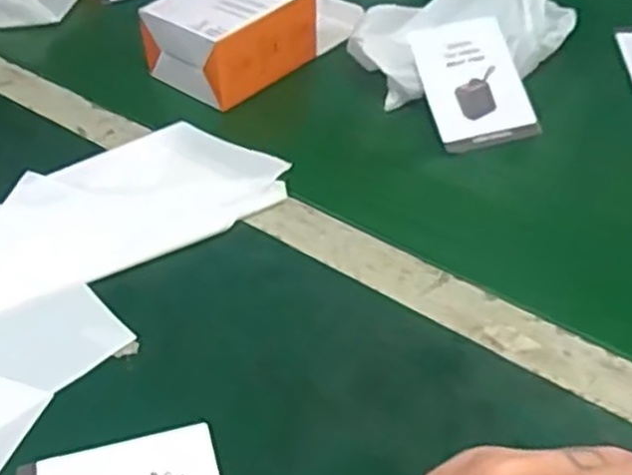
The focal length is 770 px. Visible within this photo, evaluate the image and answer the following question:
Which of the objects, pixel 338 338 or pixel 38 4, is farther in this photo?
pixel 38 4

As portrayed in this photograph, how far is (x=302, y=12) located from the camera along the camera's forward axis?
648mm

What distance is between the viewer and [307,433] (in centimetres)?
39.6

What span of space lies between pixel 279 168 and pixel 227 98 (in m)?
0.10

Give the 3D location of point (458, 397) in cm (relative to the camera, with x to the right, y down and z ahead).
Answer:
(7.1, 8.3, 41.0)

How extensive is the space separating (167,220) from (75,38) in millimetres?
379

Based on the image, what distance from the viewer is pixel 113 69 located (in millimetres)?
834

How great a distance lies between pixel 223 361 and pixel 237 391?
0.071 ft

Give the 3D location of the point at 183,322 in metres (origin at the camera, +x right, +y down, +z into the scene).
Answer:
(-0.079, 0.051, 0.451)

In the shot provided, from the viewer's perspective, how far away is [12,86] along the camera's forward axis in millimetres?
657

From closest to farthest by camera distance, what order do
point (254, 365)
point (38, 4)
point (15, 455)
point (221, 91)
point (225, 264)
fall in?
point (15, 455) → point (254, 365) → point (225, 264) → point (221, 91) → point (38, 4)

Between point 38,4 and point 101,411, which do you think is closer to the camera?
point 101,411

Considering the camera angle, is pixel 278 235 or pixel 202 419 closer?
pixel 202 419

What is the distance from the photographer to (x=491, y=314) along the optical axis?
0.45 metres

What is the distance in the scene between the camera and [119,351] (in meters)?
0.43

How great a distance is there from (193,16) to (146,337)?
29.2 cm

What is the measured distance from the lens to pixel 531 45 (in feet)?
2.04

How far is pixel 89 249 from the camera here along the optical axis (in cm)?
49.0

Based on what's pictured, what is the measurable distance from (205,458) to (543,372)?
0.18 metres

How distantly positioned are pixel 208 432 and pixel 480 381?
144 millimetres

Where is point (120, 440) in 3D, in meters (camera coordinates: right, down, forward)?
(-0.103, 0.107, 0.392)

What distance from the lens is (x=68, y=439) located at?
393 mm

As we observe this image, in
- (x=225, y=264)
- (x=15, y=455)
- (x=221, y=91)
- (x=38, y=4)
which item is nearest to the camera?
(x=15, y=455)
